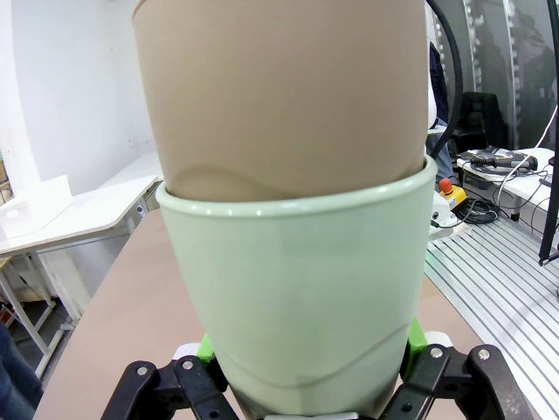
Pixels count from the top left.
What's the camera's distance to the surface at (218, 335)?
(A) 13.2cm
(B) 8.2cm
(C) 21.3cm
(B) 8.2cm
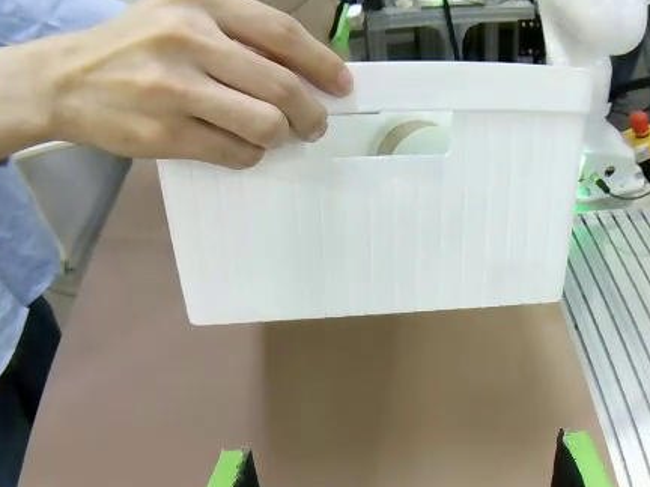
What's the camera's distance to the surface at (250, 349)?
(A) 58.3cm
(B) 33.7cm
(A) 58.3cm
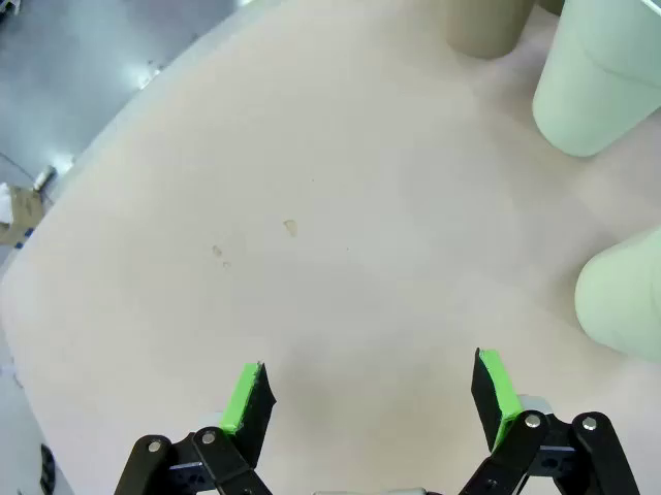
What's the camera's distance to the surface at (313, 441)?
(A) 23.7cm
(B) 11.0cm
(A) 23.7cm
